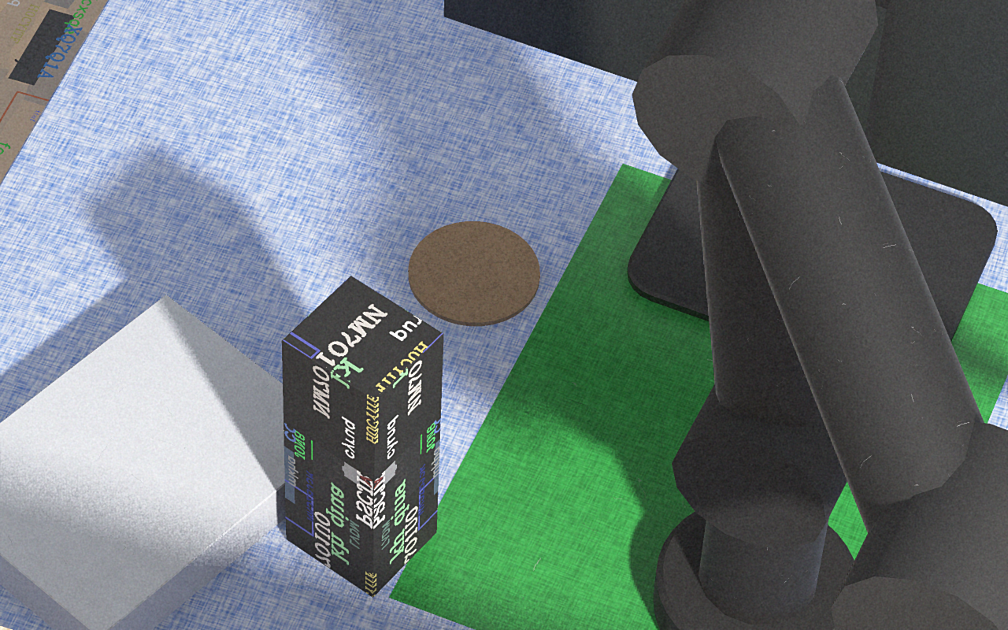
Q: What is the depth value of the box at (361, 434)?
A: Roughly 2.02m from the viewpoint.
Q: Distance between the coaster at (473, 273) and pixel (704, 366) please
A: ~0.17m
Q: Depth estimate for pixel (125, 543), please.
A: Roughly 2.12m from the viewpoint.
Q: the depth at the coaster at (473, 273)?
A: Around 2.31m.
Q: How far is pixel (125, 543) located from the box at (361, 434)?
A: I'd say 0.19m.
